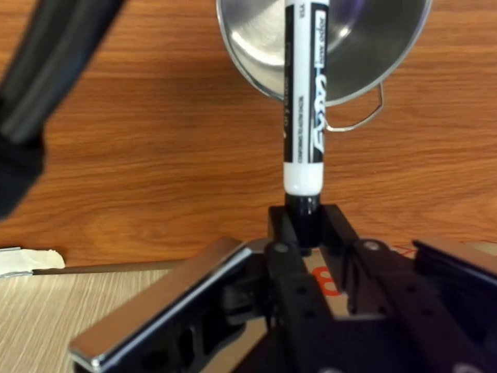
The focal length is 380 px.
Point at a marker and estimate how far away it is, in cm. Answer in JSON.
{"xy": [306, 39], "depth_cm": 14.6}
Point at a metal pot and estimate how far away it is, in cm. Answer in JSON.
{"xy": [255, 35], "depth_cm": 22.0}
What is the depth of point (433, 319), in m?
0.086
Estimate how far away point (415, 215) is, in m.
0.313
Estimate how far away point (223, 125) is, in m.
0.261
